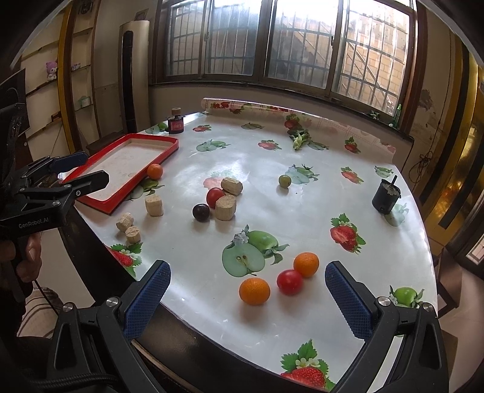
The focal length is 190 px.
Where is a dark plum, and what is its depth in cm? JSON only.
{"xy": [201, 212], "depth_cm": 28.5}
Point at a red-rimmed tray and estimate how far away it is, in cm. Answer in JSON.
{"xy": [168, 150], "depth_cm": 43.3}
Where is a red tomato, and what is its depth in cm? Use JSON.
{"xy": [215, 196], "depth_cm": 31.0}
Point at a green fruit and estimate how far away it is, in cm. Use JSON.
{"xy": [285, 180], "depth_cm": 37.8}
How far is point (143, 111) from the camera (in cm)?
171.8
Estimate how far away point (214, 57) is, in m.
1.47
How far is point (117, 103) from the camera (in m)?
1.62
